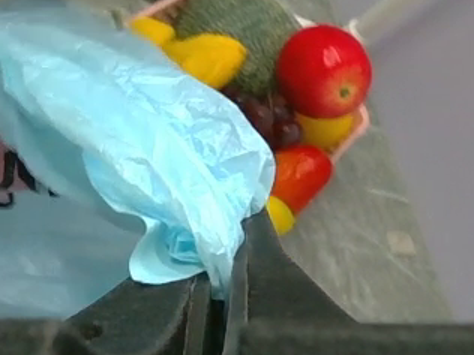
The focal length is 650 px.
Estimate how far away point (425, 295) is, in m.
0.706
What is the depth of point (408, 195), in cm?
76.1
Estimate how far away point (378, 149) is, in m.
0.768
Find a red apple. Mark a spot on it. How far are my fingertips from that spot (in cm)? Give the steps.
Where the fingertips would meet: pixel (232, 215), depth ≈ 14.9 cm
Red apple: pixel (323, 60), depth ≈ 52.6 cm
Forward = object depth − fingertip depth = 52.6 − 14.9 = 37.7 cm
Right of the fingertips ≈ 5.8 cm
Down from the fingertips ≈ -7.7 cm
Distance = √(forward² + right² + down²) = √(37.7² + 5.8² + (-7.7)²) = 38.9 cm
